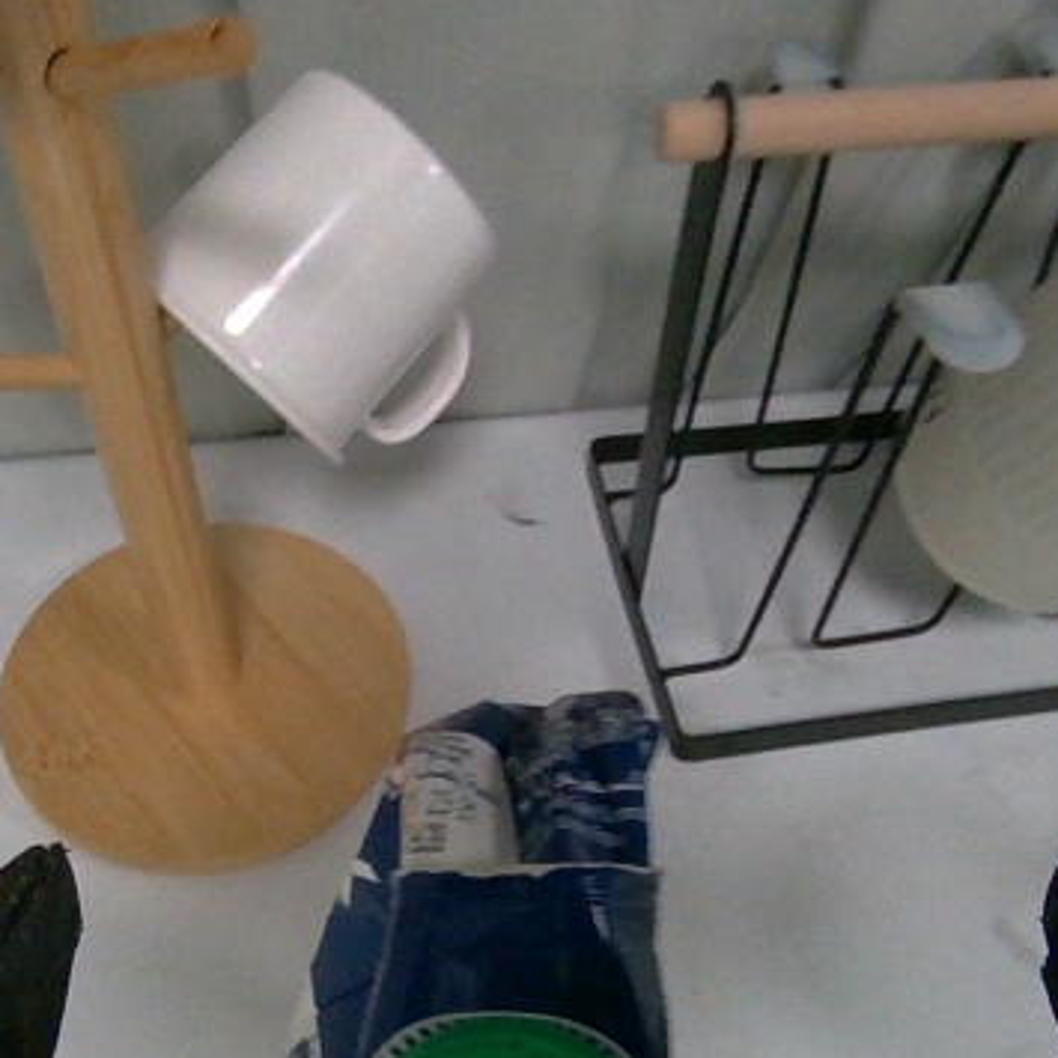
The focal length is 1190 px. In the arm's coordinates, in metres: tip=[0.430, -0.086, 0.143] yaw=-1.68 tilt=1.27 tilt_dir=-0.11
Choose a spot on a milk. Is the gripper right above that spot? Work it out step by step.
Milk: pixel (490, 892)
Spot straight below the gripper: (520, 936)
Gap right in the image ≈ -0.003 m
Gap up in the image ≈ 0.006 m
Image right, in the arm's axes = (cos(yaw), sin(yaw)) = (cos(-1.68), sin(-1.68)) = (-0.109, -0.994)
Image up, in the arm's axes = (-sin(yaw), cos(yaw)) = (0.994, -0.109)
Move = gap right × image right + gap up × image up = -0.003 × (-0.109, -0.994) + 0.006 × (0.994, -0.109) = (0.006, 0.002) m
Target = tip + move = (0.430, -0.086) + (0.006, 0.002) = (0.436, -0.084) m
Length of the move = √(0.006² + 0.002²) = 0.006 m
Lined up (within 0.02 m)? 0.006 < 0.02, so yes
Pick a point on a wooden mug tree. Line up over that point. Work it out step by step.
Wooden mug tree: pixel (138, 445)
Spot straight below the gripper: (520, 936)
Gap right in the image ≈ -0.075 m
Gap up in the image ≈ 0.161 m
Image right, in the arm's axes = (cos(yaw), sin(yaw)) = (cos(-1.68), sin(-1.68)) = (-0.109, -0.994)
Image up, in the arm's axes = (-sin(yaw), cos(yaw)) = (0.994, -0.109)
Move = gap right × image right + gap up × image up = -0.075 × (-0.109, -0.994) + 0.161 × (0.994, -0.109) = (0.168, 0.057) m
Target = tip + move = (0.430, -0.086) + (0.168, 0.057) = (0.598, -0.029) m
Length of the move = √(0.168² + 0.057²) = 0.177 m
Lined up already (within 0.02 m)? 0.177 ≥ 0.02, so no
